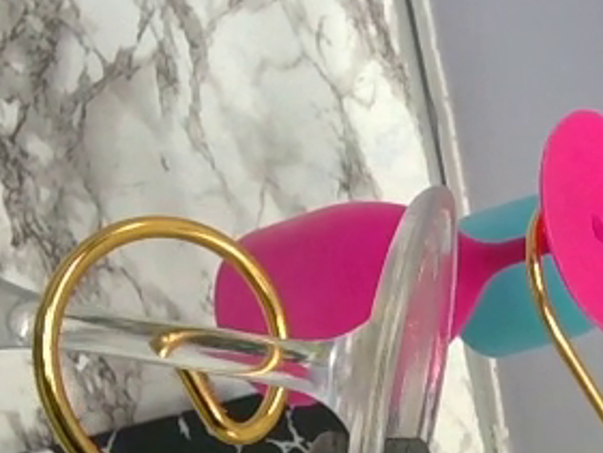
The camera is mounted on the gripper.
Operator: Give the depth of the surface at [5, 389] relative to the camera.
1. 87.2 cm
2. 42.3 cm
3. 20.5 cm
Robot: 2
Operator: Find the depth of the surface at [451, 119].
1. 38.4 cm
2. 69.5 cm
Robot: 2
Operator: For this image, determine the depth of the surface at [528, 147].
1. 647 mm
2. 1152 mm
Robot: 1
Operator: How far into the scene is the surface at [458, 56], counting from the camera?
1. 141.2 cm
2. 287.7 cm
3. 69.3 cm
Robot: 3
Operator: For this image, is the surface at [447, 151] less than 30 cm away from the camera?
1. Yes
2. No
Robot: 2
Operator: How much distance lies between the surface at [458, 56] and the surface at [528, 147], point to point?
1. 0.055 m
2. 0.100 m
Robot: 2
